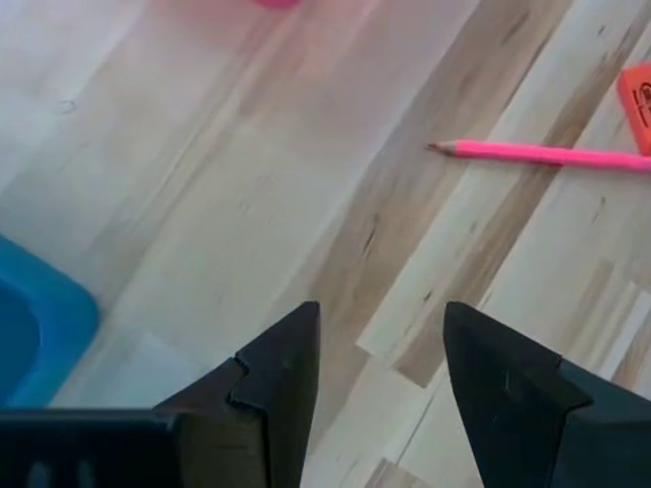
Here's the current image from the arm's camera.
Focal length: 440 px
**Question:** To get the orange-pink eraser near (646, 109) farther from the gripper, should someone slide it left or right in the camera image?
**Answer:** right

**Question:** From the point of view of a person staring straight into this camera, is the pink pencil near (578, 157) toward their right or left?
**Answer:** left

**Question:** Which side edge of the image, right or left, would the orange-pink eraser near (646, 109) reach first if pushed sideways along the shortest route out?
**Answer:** right

